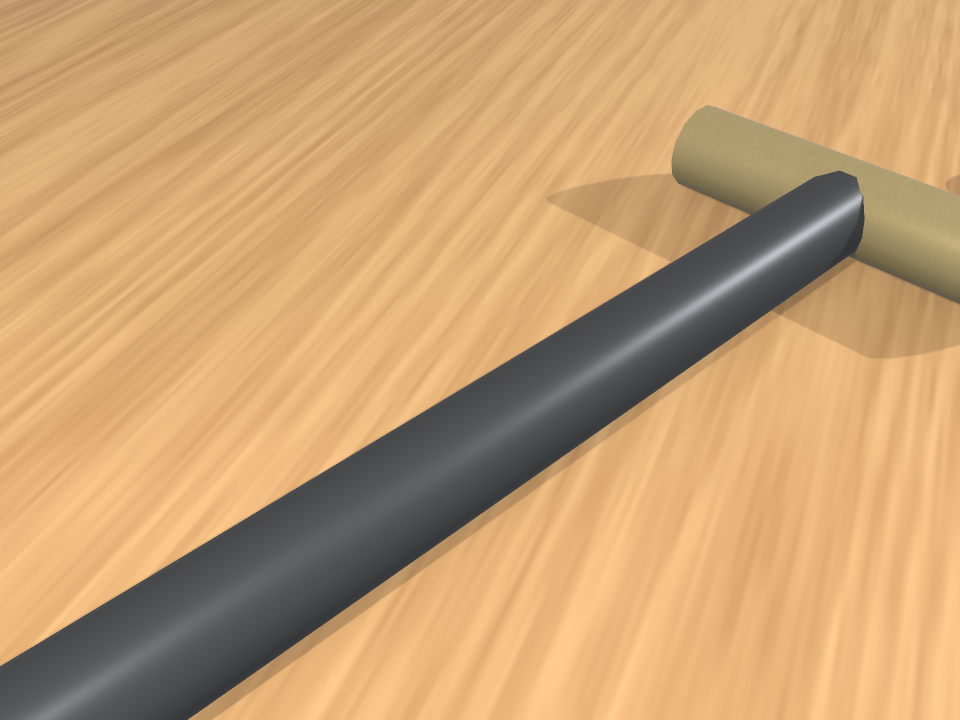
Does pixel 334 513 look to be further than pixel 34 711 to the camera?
Yes

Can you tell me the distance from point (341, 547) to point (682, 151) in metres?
0.191

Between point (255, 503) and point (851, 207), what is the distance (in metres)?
0.179

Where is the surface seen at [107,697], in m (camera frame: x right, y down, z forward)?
(-0.059, 0.053, 0.160)

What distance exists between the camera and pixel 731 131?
1.021 ft

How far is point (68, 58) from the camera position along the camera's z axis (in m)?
0.429

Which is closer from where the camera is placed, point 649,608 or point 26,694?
point 26,694

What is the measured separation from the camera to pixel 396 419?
0.803 feet

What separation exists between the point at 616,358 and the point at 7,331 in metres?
0.166

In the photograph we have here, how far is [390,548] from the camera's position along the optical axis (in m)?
0.191

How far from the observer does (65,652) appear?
16.2 centimetres

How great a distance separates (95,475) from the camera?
9.07 inches

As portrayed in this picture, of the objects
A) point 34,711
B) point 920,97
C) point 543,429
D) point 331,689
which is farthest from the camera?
point 920,97

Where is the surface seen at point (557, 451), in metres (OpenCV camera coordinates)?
(0.017, 0.020, 0.218)

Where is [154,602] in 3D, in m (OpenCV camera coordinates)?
(-0.055, 0.041, 0.170)

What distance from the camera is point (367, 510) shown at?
18.9 cm

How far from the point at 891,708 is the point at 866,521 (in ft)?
0.152

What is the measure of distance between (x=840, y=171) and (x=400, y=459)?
16.8 centimetres

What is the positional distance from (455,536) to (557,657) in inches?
1.43

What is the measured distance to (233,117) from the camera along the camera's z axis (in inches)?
15.01

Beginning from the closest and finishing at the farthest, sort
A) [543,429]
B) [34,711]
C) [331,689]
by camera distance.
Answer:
[34,711], [331,689], [543,429]

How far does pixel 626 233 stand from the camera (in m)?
0.313
